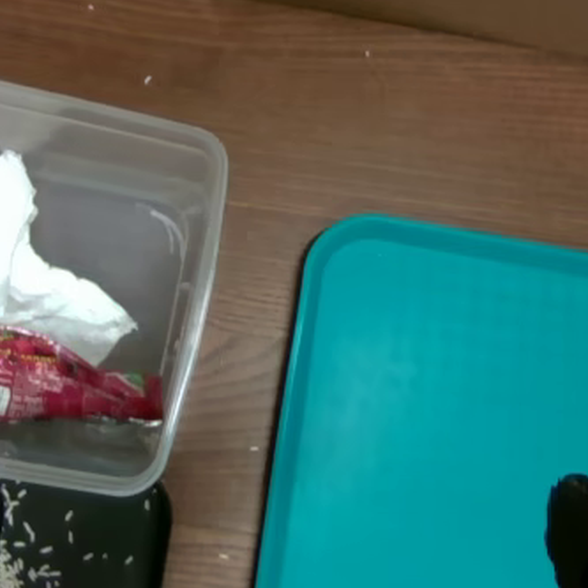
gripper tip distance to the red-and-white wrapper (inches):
11.0
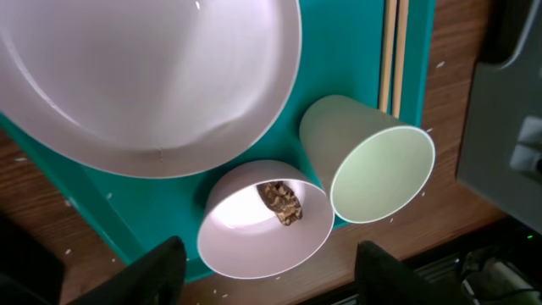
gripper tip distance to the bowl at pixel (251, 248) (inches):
7.3
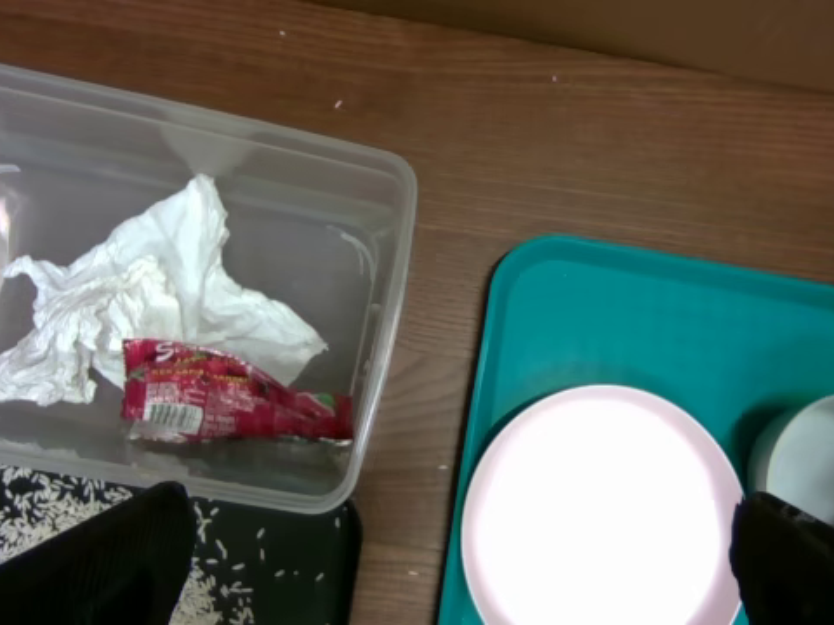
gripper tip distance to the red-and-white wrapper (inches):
11.0
